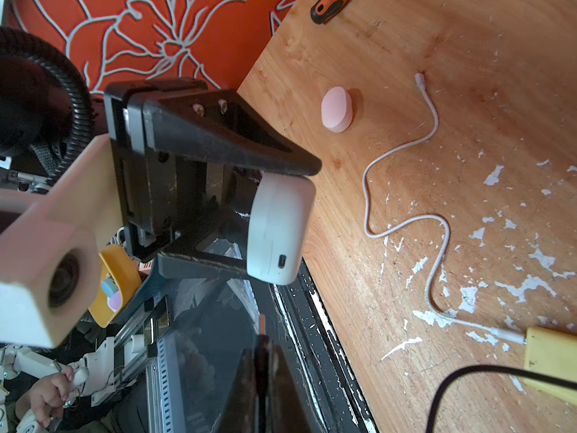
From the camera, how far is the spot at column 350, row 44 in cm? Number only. 41.3
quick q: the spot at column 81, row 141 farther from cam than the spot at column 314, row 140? Nope
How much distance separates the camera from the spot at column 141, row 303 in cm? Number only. 68.5
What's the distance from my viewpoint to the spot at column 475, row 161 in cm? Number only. 28.4
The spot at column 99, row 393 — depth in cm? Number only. 74.0
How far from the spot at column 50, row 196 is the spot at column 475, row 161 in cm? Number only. 33.9
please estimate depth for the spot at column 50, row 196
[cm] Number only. 9.0
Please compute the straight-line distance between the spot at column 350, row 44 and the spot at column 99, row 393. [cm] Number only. 104.1
